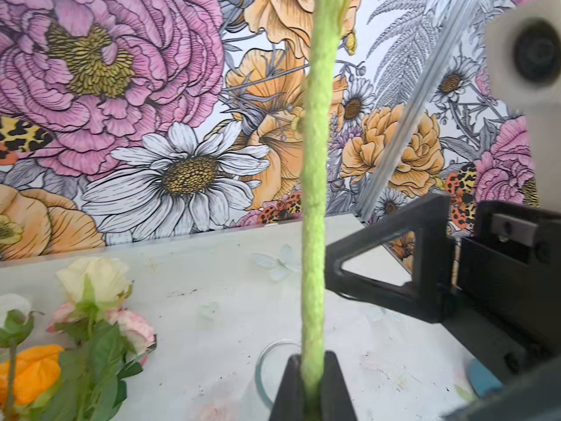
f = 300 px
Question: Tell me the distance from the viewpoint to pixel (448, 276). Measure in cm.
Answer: 15.5 centimetres.

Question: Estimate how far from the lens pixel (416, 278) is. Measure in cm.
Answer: 15.7 centimetres.

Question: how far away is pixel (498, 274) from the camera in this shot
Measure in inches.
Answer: 4.9 inches.

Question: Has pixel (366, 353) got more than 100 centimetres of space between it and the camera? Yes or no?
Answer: No.

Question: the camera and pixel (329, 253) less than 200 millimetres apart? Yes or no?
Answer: Yes.

